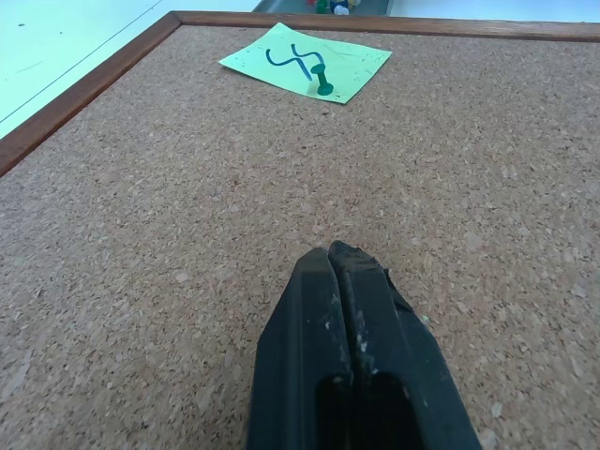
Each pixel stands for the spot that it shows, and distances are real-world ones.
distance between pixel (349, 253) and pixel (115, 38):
9.5 inches.
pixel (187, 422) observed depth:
3.3 inches.
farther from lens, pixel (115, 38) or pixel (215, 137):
Pixel (115, 38).
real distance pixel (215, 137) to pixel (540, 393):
5.4 inches.
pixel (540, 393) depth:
3.2 inches.
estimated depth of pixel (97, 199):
5.2 inches.
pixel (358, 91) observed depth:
6.6 inches.
